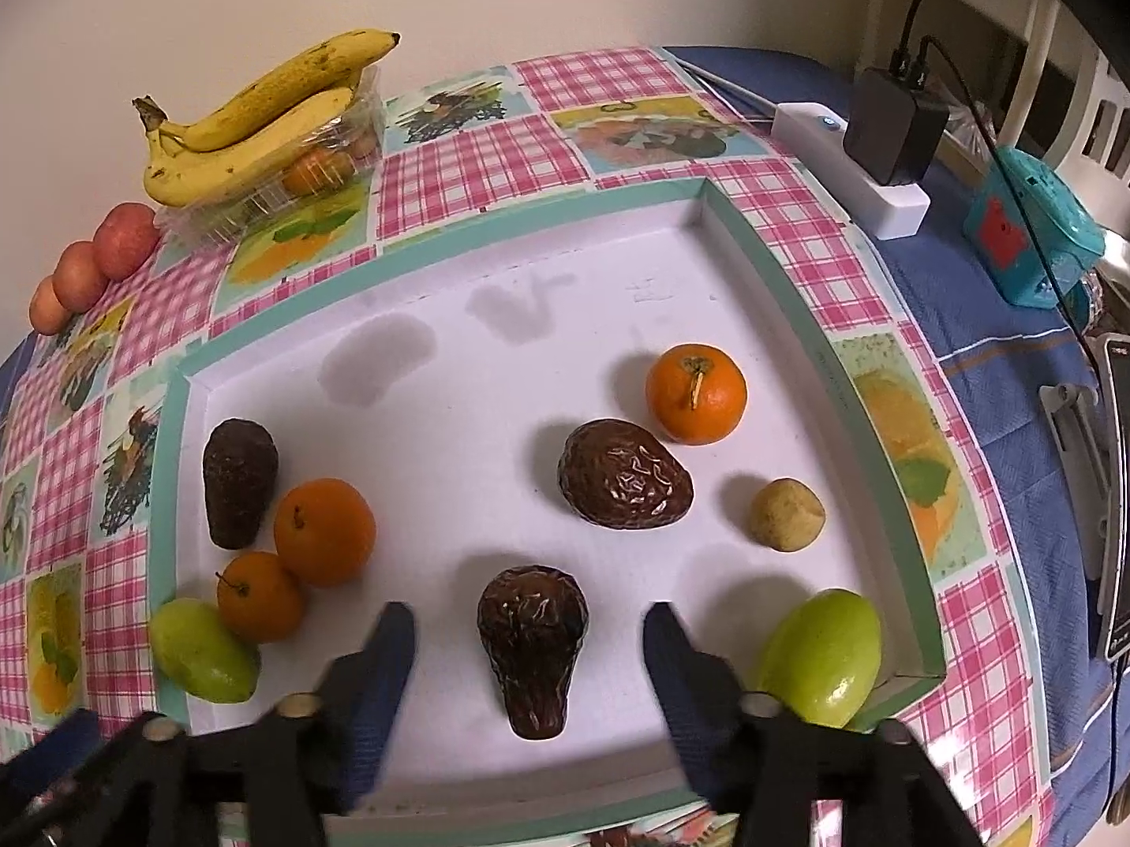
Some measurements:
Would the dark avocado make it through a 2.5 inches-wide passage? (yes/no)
yes
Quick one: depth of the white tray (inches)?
approximately 8.0 inches
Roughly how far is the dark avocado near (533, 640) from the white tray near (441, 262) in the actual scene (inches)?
approximately 6.6 inches
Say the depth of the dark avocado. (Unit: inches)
approximately 5.2 inches
